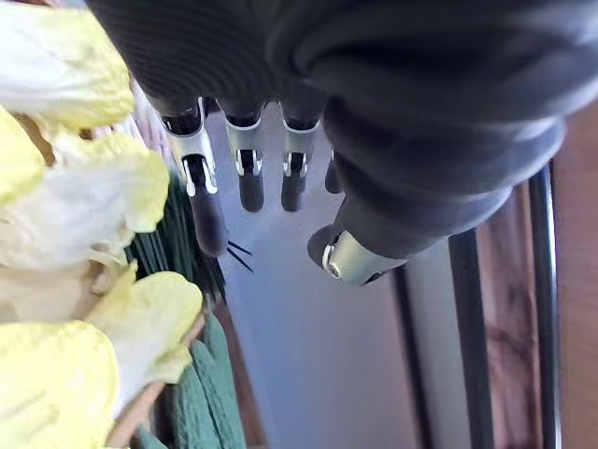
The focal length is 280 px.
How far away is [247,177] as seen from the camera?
6.80 inches

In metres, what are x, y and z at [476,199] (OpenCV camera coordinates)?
(0.039, -0.008, 0.065)

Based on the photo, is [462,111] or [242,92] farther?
[242,92]

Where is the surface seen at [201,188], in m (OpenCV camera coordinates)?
(-0.050, -0.021, 0.135)

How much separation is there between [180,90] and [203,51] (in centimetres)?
2.0

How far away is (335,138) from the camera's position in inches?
2.63

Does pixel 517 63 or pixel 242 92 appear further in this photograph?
pixel 242 92

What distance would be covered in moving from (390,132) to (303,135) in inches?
3.49

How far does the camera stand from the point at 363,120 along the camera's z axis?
59mm

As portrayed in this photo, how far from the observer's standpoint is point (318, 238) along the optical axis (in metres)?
0.137

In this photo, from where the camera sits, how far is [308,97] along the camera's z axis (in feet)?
0.303

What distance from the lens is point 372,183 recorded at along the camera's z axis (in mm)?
70

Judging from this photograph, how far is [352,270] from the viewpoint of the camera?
111 mm

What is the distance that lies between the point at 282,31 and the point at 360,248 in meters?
0.068

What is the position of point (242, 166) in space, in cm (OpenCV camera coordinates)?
(-3.8, -3.9, 16.4)

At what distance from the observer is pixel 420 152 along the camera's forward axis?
59 mm

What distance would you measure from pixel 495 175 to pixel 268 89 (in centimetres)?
5.7

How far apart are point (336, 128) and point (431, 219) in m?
0.032

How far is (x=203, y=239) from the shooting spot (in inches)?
6.04
